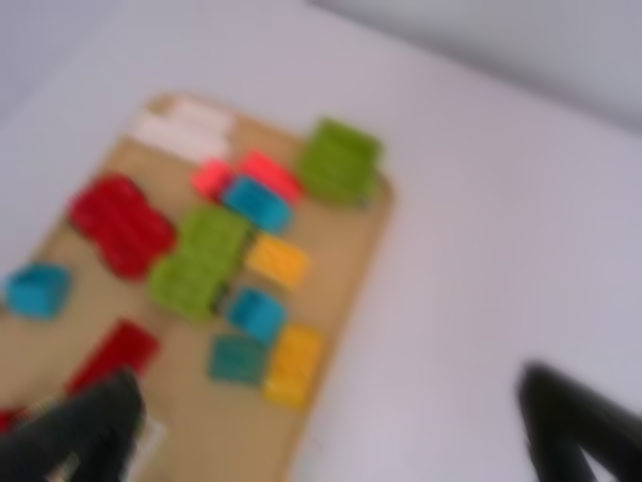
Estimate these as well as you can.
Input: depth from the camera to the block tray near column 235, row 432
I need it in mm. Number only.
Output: 300
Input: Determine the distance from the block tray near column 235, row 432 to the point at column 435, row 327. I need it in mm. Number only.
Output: 185
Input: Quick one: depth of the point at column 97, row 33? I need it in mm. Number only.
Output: 439
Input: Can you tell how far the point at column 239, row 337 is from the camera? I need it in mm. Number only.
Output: 326
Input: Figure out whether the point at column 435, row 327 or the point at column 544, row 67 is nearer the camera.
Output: point at column 435, row 327
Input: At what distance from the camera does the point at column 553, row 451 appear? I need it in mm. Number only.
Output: 82
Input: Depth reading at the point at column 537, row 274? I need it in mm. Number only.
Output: 366
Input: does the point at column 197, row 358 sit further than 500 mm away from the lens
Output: nope
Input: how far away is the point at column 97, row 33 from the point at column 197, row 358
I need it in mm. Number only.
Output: 385
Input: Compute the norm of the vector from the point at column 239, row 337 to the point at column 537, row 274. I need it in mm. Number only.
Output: 278
